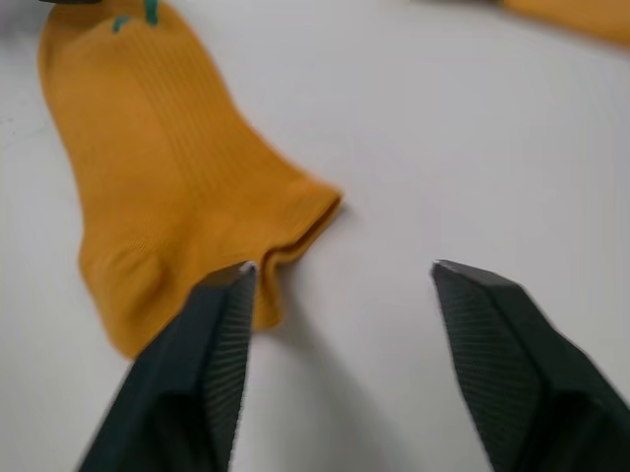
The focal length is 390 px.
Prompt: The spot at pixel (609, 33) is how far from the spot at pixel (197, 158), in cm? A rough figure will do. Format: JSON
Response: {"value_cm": 22}

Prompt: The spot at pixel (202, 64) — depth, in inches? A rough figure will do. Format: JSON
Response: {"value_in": 8}

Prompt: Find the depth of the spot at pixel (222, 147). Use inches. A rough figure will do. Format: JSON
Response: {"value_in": 7}

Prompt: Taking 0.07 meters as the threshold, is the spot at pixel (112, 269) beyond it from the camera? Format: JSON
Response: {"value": true}

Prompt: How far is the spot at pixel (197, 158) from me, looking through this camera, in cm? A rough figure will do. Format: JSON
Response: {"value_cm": 16}

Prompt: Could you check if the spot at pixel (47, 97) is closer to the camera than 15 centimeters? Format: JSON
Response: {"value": false}

